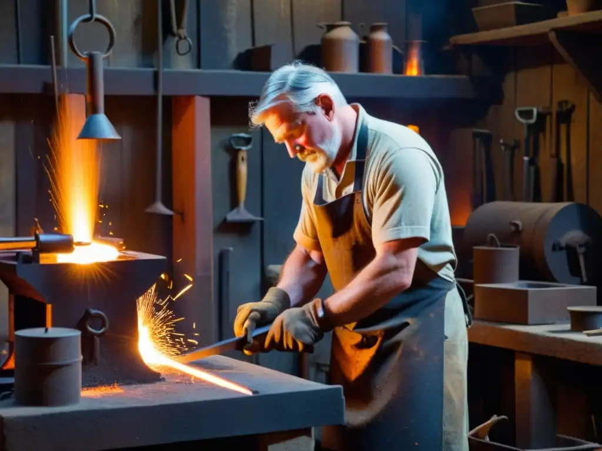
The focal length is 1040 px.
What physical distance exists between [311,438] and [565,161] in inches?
102

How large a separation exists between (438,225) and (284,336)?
574 millimetres

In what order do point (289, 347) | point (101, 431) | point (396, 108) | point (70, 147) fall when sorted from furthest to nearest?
point (396, 108) → point (70, 147) → point (289, 347) → point (101, 431)

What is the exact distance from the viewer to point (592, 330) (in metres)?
4.01

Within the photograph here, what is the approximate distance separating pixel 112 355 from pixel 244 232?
7.31ft

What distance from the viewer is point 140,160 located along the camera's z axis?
15.5ft

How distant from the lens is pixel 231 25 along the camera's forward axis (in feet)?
16.1

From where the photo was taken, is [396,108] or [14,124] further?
[396,108]

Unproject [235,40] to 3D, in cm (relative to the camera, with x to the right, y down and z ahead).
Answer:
(-31, -87, 491)

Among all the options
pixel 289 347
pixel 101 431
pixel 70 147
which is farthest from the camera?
pixel 70 147

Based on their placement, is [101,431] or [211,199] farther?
[211,199]

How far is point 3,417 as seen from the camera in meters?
2.39

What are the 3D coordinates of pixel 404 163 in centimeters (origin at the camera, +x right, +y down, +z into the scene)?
(29, -18, 294)

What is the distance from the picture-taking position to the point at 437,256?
10.1 feet

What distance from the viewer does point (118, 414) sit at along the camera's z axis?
2475 mm

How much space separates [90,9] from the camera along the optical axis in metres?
3.36

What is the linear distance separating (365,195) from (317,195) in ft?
0.77

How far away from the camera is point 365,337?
10.2 ft

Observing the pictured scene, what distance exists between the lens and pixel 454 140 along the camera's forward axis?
547cm

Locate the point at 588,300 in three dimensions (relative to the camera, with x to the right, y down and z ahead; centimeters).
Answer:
(121, 32, 438)

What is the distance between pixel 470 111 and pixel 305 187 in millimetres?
2336

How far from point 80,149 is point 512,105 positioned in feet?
7.23

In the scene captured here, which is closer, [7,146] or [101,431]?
[101,431]
